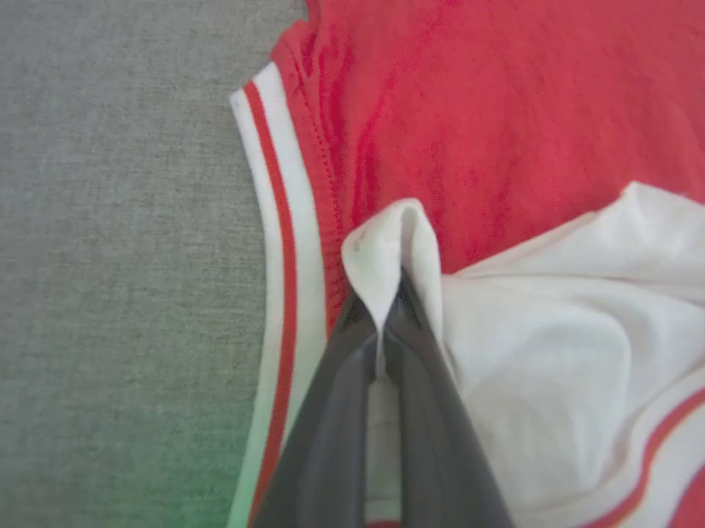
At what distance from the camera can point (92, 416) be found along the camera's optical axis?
9.1cm

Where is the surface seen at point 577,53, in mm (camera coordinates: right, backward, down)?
(78, -115, -73)

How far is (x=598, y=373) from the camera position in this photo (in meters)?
0.09

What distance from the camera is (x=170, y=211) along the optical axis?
0.337 ft

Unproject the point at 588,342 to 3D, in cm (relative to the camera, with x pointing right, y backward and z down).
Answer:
(6.2, -9.1, 2.1)

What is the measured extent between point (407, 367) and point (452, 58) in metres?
0.10

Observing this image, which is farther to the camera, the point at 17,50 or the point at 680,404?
the point at 17,50

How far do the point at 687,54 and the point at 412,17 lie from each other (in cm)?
10.0

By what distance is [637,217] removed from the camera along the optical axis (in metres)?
0.10

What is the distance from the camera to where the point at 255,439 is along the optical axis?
3.50 inches

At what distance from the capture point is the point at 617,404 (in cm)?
9.0

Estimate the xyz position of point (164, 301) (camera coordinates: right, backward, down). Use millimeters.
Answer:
(-50, -97, 10)

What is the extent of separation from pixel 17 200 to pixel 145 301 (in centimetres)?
5.3

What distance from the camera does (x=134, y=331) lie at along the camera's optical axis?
0.313ft

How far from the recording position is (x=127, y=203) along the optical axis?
0.340 feet

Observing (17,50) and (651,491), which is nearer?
(651,491)

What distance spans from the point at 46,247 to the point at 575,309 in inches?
5.75

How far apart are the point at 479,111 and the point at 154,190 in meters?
0.10

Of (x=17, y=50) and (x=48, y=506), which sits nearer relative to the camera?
(x=48, y=506)

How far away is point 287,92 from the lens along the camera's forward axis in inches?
4.32

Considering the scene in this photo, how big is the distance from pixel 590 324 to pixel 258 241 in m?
0.09
